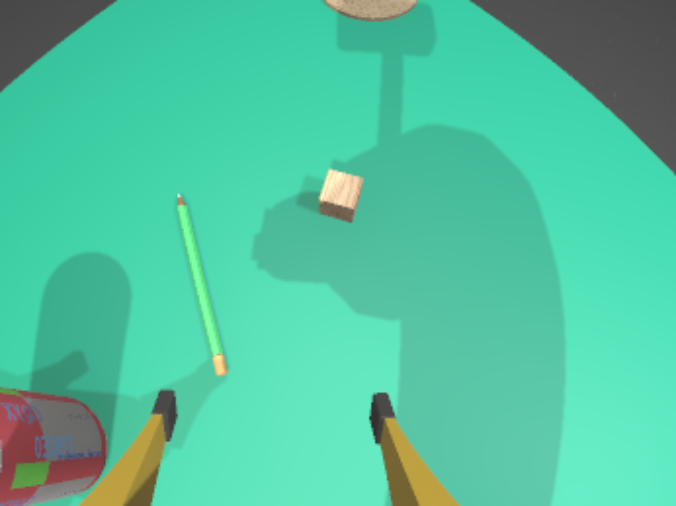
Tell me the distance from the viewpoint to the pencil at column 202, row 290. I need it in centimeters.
Estimated at 29.9 centimeters.

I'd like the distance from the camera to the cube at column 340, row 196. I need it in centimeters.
30.5 centimeters, roughly.

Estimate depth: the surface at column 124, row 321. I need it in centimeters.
29.8 centimeters, roughly.

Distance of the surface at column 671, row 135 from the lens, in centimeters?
Around 113.9 centimeters.

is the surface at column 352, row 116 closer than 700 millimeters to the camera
yes

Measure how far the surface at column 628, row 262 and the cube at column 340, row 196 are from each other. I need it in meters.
approx 0.215 meters

